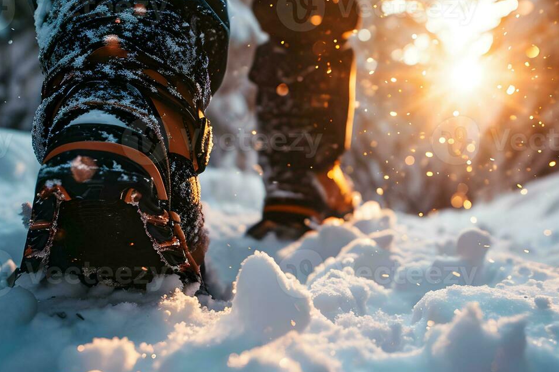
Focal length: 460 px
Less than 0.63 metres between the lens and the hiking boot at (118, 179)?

Yes.

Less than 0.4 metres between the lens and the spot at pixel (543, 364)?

Yes.

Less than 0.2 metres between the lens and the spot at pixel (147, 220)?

No.

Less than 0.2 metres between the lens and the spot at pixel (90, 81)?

No.

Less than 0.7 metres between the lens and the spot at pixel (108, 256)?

Yes.

